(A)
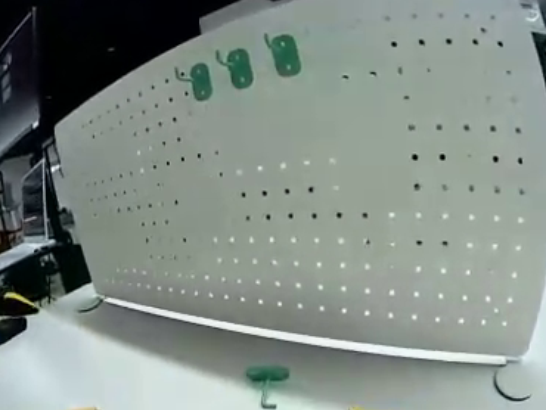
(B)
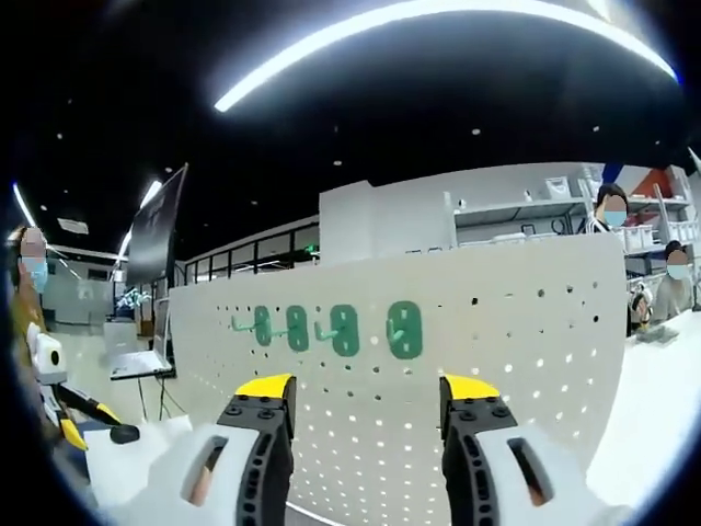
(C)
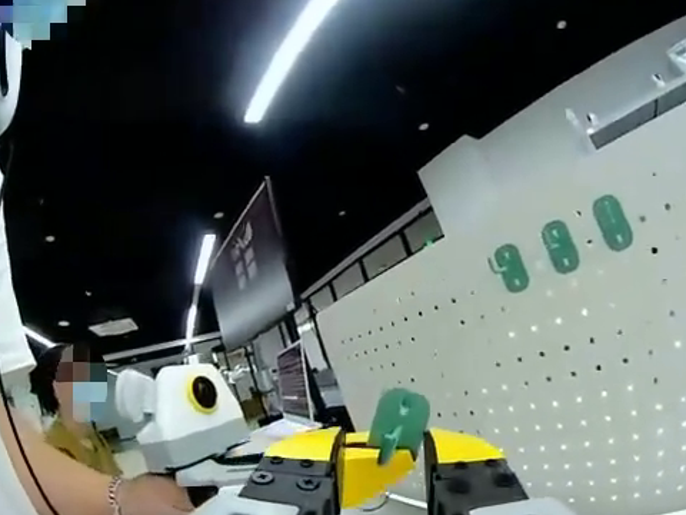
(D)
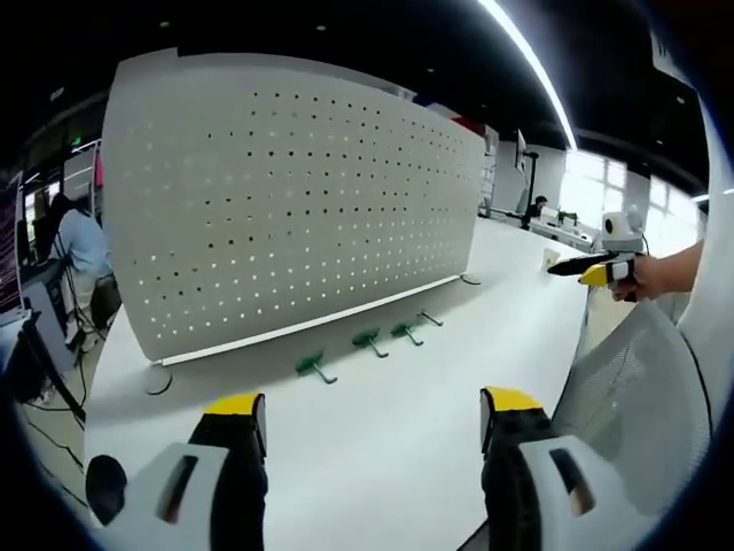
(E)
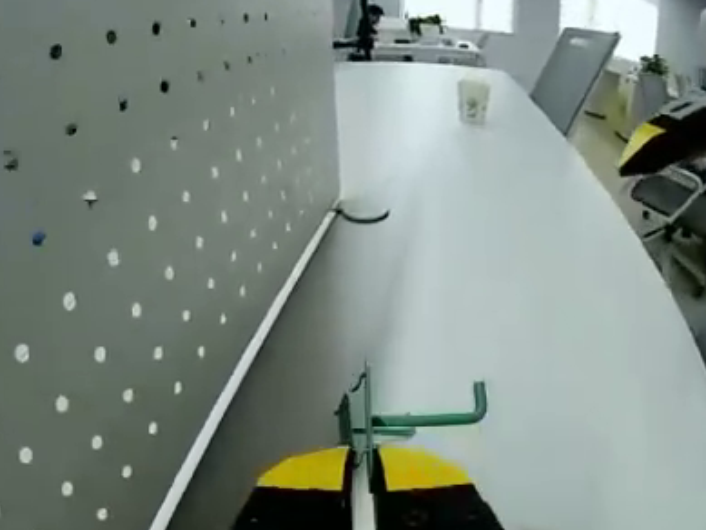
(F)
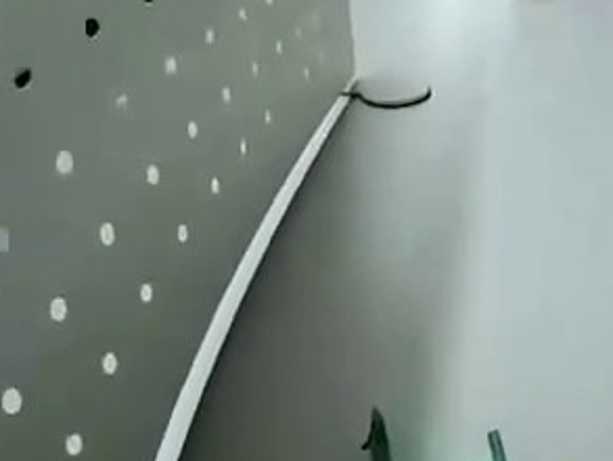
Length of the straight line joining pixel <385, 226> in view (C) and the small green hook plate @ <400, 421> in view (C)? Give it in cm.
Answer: 419.7
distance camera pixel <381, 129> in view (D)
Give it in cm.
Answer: 31.5
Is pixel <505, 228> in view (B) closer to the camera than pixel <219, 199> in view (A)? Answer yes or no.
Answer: no
